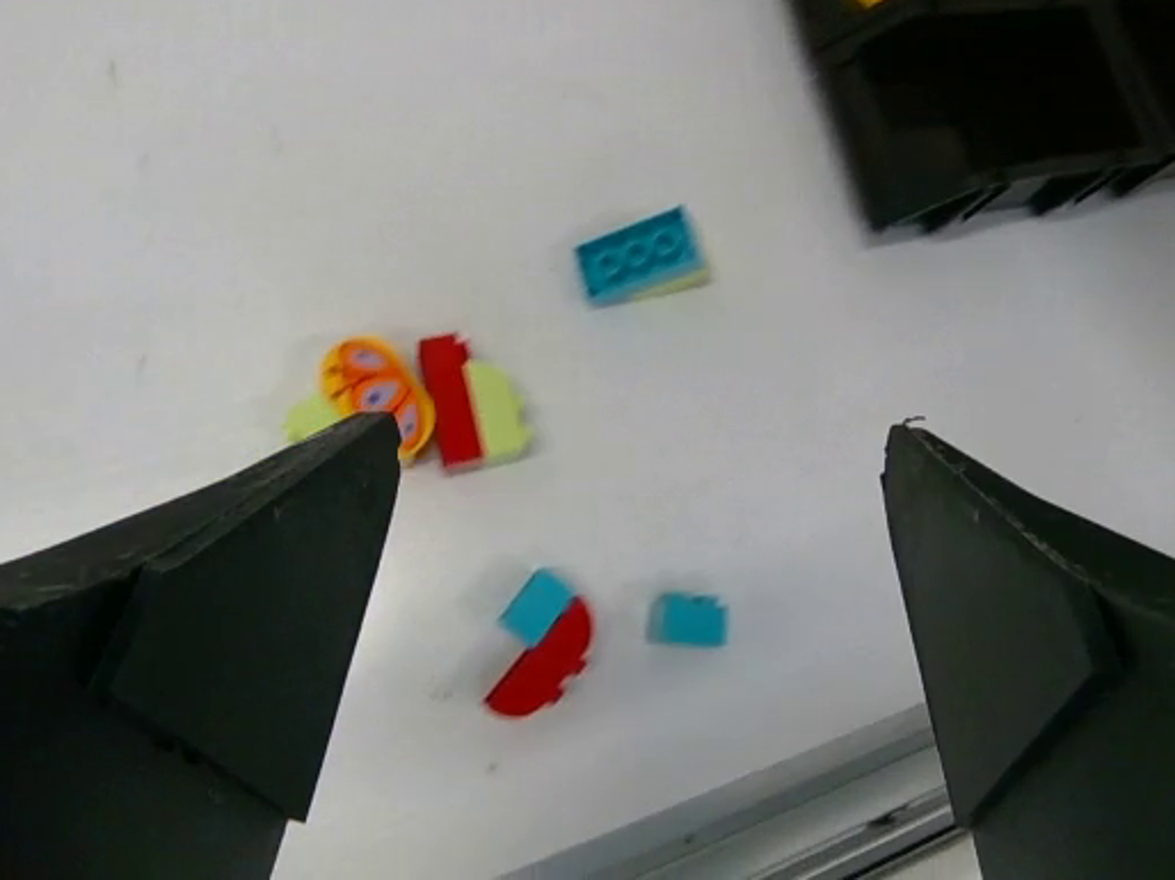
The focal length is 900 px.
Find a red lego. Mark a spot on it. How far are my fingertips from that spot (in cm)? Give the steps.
Where the fingertips would meet: at (635, 440), depth: about 14.9 cm
Red lego: at (531, 684), depth: about 40.2 cm
Forward = object depth - fingertip depth = 40.2 - 14.9 = 25.3 cm
Right of the fingertips: about -5.7 cm
Down from the fingertips: about 13.8 cm
Straight-line distance = sqrt(forward^2 + right^2 + down^2) = sqrt(25.3^2 + (-5.7)^2 + 13.8^2) = 29.4 cm
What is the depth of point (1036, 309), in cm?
57.8
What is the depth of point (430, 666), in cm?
41.8
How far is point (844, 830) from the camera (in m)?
0.454
